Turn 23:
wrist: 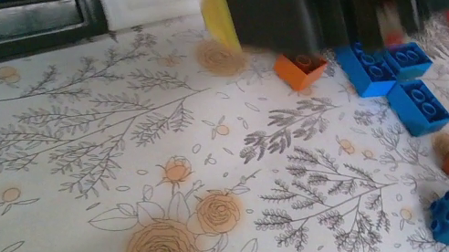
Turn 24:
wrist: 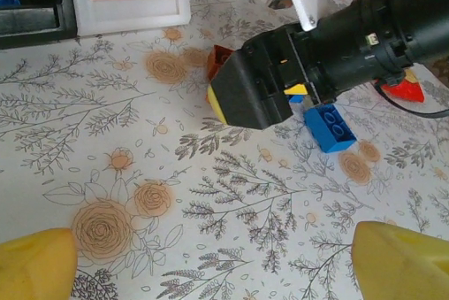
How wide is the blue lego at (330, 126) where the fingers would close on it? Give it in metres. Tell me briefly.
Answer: That'd be about 0.051 m.
